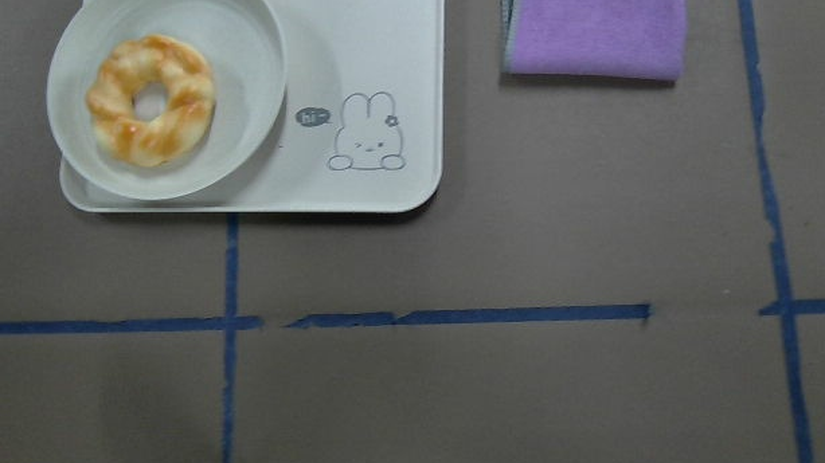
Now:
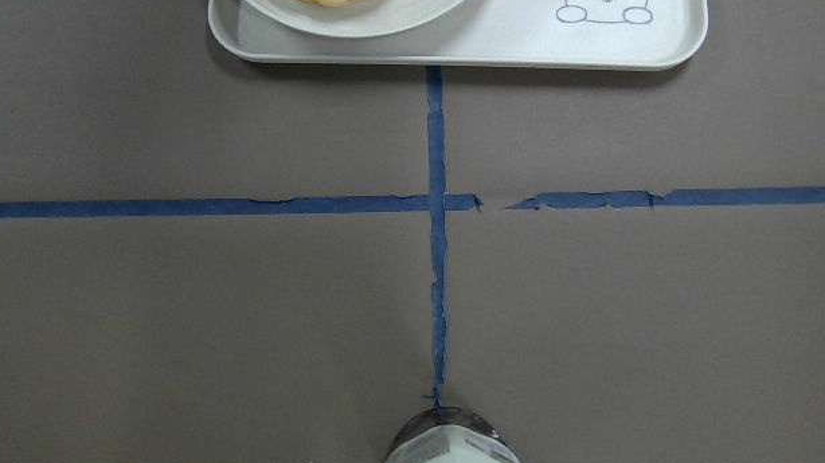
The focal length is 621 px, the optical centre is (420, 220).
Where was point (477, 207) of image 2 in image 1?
[260, 326]
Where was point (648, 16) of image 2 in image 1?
[401, 163]
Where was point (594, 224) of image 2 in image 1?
[348, 340]
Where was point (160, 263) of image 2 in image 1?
[30, 372]
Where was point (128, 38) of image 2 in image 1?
[9, 192]
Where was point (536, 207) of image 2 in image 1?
[305, 326]
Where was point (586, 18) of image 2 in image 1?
[351, 165]
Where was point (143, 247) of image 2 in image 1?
[18, 360]
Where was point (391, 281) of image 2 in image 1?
[194, 386]
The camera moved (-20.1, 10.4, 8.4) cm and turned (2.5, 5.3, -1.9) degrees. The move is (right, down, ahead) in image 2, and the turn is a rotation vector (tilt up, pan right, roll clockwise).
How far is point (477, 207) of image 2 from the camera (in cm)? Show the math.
In image 1: (260, 326)
Lens distortion: small
Without the rotation = (260, 326) rotated by (-2.5, -5.3, 1.9) degrees = (191, 351)
Shift in x = 191 - 477 = -286 px
Pixels from centre = 191 - 420 = -229 px
Depth = (focal length · move right - pixels from centre · move ahead) / shift = (621 · (-20.1) - (-229) · 8.4) / (-286) = (-12482.1 - (-1923.6)) / (-286) = -10558.5 / (-286) = 36.9 cm
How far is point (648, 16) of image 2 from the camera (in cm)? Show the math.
In image 1: (401, 163)
Lens distortion: small
Without the rotation = (401, 163) rotated by (-2.5, -5.3, 1.9) degrees = (345, 188)
Shift in x = 345 - 648 = -303 px
Pixels from centre = 345 - 420 = -75 px
Depth = (focal length · move right - pixels from centre · move ahead) / shift = (621 · (-20.1) - (-75) · 8.4) / (-303) = (-12482.1 - (-630)) / (-303) = -11852.1 / (-303) = 39.1 cm
